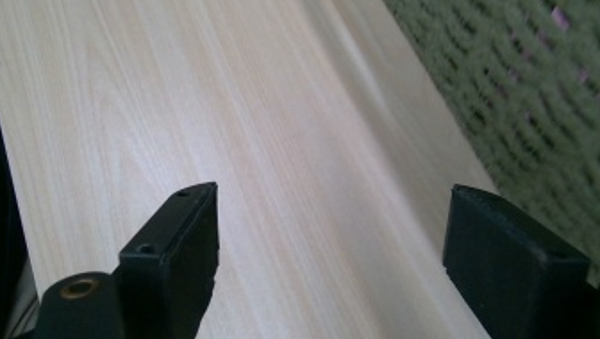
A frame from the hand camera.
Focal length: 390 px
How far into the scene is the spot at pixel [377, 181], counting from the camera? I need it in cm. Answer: 20.3 centimeters
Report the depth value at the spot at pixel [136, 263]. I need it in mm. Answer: 67 millimeters
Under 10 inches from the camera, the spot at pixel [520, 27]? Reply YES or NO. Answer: YES
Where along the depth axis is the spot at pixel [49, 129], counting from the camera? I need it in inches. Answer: 9.2 inches
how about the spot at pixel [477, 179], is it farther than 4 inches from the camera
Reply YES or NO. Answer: YES
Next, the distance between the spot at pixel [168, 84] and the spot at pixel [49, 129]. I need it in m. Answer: 0.079 meters
